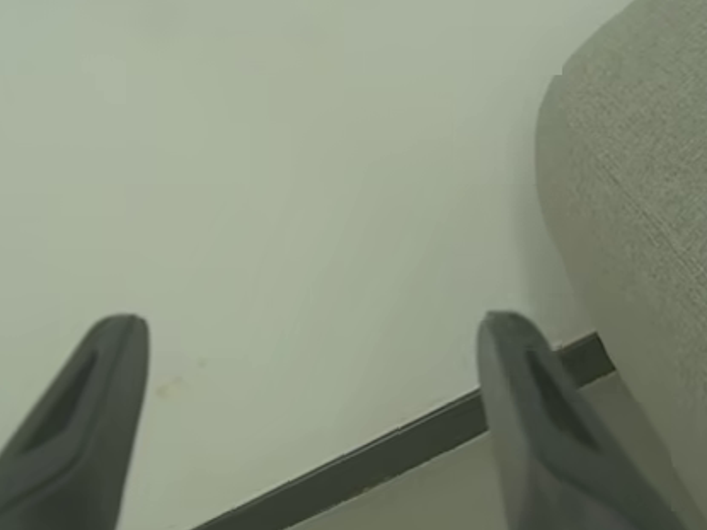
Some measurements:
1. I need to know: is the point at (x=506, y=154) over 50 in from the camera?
No.
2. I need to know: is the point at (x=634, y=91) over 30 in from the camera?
No.
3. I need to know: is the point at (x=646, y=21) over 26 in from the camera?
No.
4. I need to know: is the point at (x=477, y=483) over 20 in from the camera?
Yes.
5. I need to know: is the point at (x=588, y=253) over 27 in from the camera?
No.
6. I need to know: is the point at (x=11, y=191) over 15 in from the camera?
Yes.
